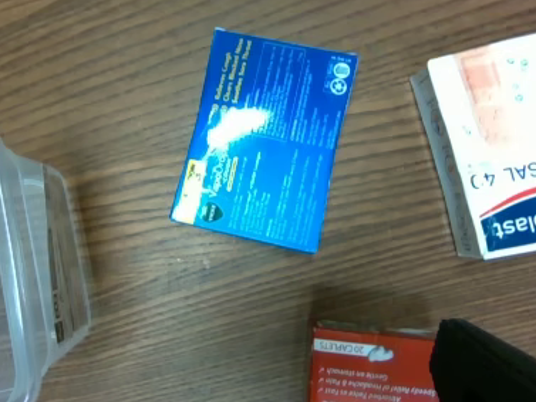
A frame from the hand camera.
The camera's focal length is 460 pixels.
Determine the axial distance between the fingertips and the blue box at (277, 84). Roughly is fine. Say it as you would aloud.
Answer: One hundred eighty-two millimetres
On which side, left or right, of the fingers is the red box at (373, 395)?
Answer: Right
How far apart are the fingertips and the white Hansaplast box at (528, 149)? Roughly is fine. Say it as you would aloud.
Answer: Two hundred sixteen millimetres
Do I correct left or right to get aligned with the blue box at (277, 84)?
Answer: Right
